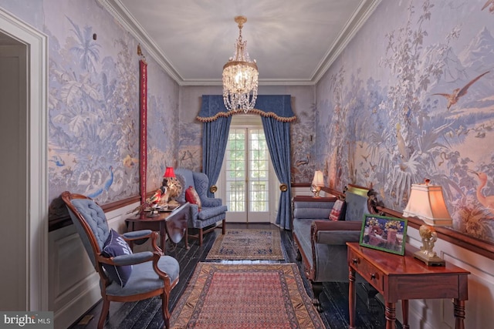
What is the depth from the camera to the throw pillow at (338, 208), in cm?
359.0
